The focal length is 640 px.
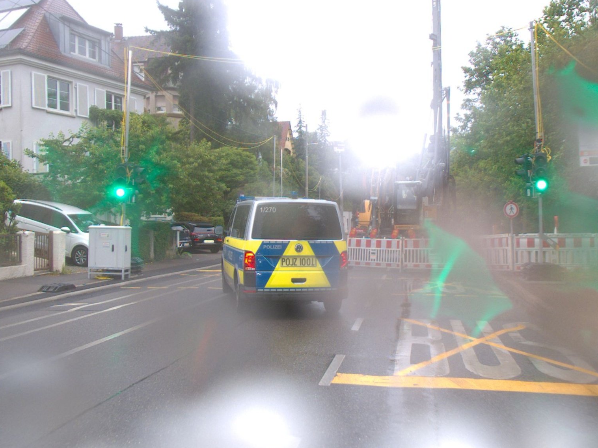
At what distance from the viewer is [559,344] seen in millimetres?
8357

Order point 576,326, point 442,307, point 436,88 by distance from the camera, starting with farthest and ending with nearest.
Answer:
point 436,88
point 442,307
point 576,326

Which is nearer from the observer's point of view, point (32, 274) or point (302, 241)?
point (302, 241)

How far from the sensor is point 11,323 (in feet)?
32.6

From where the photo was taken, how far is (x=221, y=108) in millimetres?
40108

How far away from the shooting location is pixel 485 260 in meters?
18.6

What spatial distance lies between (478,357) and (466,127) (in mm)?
41292

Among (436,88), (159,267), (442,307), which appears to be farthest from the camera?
(436,88)

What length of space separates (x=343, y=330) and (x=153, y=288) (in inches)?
273

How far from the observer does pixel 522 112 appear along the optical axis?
26937 mm

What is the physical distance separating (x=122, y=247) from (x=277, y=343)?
950 cm

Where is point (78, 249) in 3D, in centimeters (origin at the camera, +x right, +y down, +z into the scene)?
(-717, 79, 2097)

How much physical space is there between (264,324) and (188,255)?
64.7ft

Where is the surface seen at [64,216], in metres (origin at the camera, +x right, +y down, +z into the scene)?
(-7.85, -0.23, 21.55)

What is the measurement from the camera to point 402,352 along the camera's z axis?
7.88m

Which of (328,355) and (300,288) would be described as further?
(300,288)

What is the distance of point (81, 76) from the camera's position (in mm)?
31859

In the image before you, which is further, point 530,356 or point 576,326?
point 576,326

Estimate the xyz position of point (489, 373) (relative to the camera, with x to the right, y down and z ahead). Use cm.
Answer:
(202, 152, 670)

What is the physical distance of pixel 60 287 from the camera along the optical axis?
13.9m

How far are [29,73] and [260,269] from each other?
77.2 feet

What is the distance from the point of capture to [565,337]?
8.82m

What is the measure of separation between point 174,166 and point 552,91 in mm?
17999
